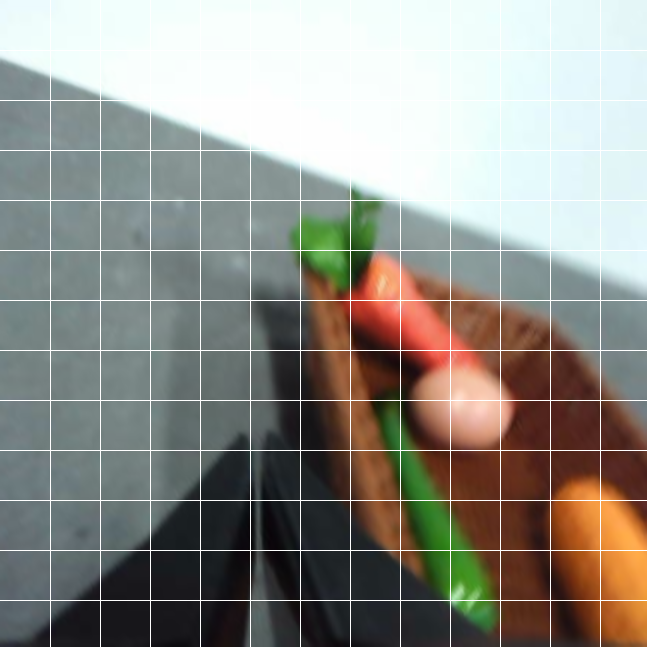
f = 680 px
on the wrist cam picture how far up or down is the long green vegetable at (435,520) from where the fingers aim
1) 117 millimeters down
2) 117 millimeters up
1) 117 millimeters down
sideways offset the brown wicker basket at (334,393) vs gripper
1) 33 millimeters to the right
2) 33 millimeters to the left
1) 33 millimeters to the right
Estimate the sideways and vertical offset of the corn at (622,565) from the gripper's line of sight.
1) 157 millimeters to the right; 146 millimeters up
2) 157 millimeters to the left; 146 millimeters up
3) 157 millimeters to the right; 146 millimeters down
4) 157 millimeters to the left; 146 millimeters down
3) 157 millimeters to the right; 146 millimeters down
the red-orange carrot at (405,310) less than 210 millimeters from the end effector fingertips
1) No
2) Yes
1) No
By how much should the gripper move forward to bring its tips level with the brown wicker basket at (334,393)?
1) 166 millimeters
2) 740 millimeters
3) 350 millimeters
1) 166 millimeters
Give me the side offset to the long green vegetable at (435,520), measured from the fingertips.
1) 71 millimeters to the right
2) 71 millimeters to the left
1) 71 millimeters to the right
